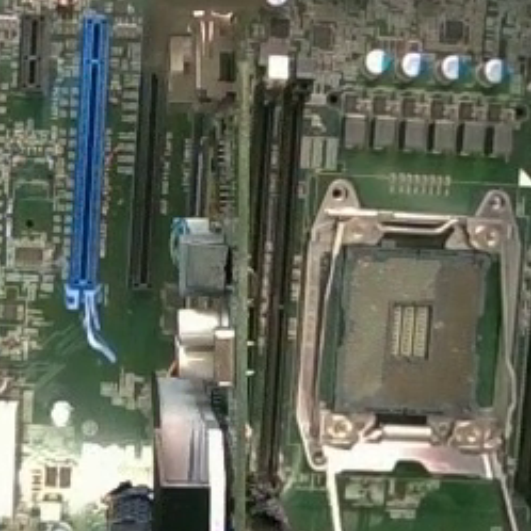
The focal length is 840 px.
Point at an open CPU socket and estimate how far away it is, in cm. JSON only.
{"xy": [408, 325], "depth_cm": 29.7}
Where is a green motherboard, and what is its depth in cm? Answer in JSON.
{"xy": [3, 271], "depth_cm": 29.3}
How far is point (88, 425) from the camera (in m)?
0.297
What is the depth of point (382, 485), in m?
0.302
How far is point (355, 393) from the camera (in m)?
0.297
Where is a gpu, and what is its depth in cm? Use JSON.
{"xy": [195, 487], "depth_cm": 12.8}
